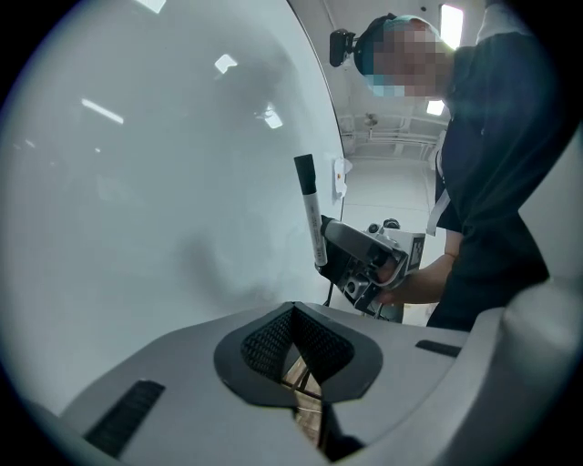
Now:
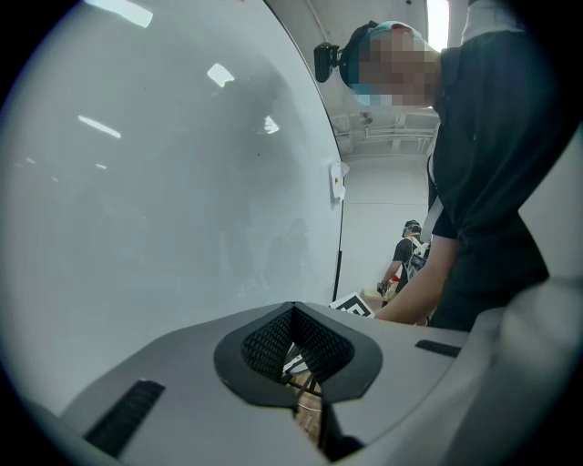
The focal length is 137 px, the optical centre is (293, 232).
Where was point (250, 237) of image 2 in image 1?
[249, 218]
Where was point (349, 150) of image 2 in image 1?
[351, 151]
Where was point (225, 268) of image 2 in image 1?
[219, 248]
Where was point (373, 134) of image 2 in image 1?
[377, 136]
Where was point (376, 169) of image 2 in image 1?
[377, 172]
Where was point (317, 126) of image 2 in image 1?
[323, 120]
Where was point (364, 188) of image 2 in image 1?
[365, 190]
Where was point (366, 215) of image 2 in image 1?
[365, 216]
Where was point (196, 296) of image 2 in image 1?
[183, 276]
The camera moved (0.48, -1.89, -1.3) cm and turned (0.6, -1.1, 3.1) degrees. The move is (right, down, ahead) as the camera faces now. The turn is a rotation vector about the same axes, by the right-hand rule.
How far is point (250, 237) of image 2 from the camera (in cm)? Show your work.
Same point in image 1: (249, 218)
Lens distortion: small
Corrected for the turn = (249, 218) rotated by (-0.6, 1.1, -3.1) degrees = (251, 222)
Shift in y = 222 - 237 = -15 px
Pixels from centre = 222 - 232 = -10 px
Depth = (focal length · move down - pixels from centre · move ahead) / shift = (137 · (-1.89) - (-10) · (-1.3)) / (-15) = (-258.93 - 13) / (-15) = -271.93 / (-15) = 18.1 cm
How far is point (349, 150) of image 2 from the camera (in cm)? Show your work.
Same point in image 1: (351, 151)
Lens distortion: too large to triangulate
Depth by eye ≈ 226.8 cm
